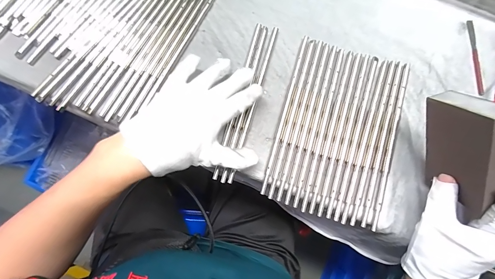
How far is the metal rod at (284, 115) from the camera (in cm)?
32.5
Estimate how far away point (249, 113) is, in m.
0.326
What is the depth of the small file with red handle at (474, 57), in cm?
34.0
